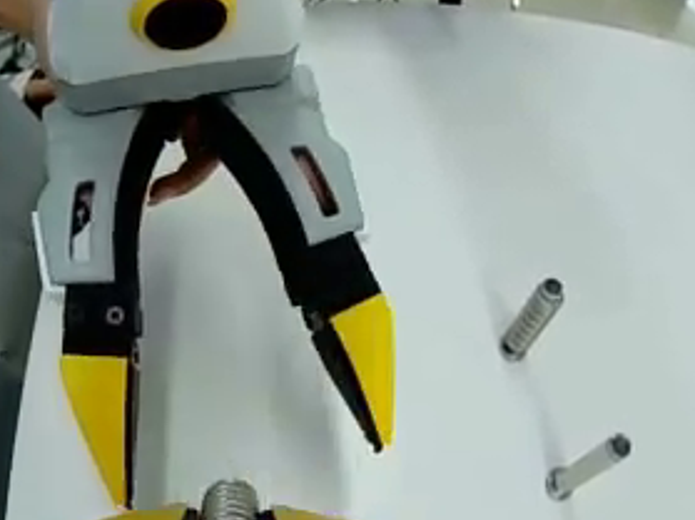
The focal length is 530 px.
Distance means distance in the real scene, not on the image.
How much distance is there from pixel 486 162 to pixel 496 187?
2.7 centimetres

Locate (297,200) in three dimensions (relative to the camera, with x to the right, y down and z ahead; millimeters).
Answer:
(-15, -19, 165)

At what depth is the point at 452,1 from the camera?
2.290 ft

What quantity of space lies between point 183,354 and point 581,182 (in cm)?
31.6

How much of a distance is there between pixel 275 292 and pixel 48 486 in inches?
6.20

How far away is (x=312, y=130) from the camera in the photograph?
17.5cm

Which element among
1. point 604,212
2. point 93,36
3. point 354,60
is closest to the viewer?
point 93,36

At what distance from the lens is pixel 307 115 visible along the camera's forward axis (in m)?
0.176

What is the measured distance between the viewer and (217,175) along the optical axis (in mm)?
343

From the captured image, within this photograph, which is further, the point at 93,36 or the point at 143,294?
the point at 143,294

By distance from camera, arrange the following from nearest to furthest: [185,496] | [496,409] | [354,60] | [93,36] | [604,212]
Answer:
[93,36]
[185,496]
[496,409]
[604,212]
[354,60]

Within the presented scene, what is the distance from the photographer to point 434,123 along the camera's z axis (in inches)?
15.94

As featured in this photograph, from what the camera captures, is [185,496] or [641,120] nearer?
[185,496]

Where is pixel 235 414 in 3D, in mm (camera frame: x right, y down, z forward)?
(-52, 74, 241)

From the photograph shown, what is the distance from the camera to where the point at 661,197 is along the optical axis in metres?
0.389

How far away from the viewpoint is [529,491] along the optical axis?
23.2 centimetres

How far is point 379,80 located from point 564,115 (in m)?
0.172

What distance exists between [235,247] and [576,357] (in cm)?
21.1

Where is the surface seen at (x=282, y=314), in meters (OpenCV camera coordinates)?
(-0.034, 0.029, 0.279)

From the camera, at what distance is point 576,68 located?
507 mm

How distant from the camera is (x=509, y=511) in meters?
0.225

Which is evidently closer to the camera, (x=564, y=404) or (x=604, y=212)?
(x=564, y=404)

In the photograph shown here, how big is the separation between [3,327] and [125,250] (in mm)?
173
